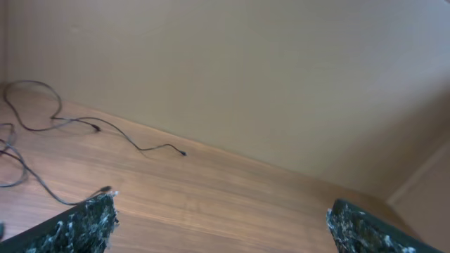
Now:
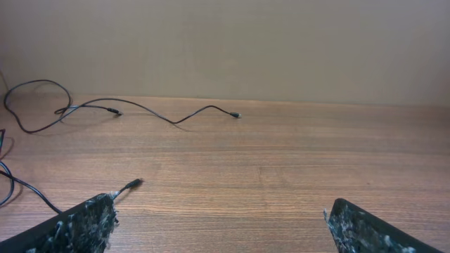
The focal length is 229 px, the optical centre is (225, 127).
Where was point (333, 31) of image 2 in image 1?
[263, 115]
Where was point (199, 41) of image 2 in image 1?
[173, 94]
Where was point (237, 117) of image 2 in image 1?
[184, 154]
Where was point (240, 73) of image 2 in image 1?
[196, 122]
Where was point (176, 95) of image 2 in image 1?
[144, 123]
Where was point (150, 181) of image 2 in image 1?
[116, 189]
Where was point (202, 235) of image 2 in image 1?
[142, 229]
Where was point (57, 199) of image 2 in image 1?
[53, 188]
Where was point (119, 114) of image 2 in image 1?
[99, 130]
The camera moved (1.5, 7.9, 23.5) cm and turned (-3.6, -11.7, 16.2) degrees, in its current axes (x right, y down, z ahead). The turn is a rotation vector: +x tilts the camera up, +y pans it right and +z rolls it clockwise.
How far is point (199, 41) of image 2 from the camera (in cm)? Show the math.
Match in image 1: (173, 94)
Lens distortion: small
Corrected for the turn = (173, 94) rotated by (3.6, 11.7, -16.2) degrees = (211, 90)
Parallax in y = 90 − 41 = 49 px
Pixels from centre = 90 − 127 = -37 px
Depth = (focal length × move down − pixels from centre × move ahead) / parallax = (229 × 7.9 − (-37) × 23.5) / 49 = (1809.1 − (-869.5)) / 49 = 2678.6 / 49 = 54.7 cm
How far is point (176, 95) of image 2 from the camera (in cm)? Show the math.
Match in image 1: (144, 123)
Lens distortion: small
Corrected for the turn = (144, 123) rotated by (3.6, 11.7, -16.2) degrees = (193, 125)
Parallax in y = 125 − 95 = 30 px
Pixels from centre = 125 − 127 = -2 px
Depth = (focal length × move down − pixels from centre × move ahead) / parallax = (229 × 7.9 − (-2) × 23.5) / 30 = (1809.1 − (-47)) / 30 = 1856.1 / 30 = 61.9 cm
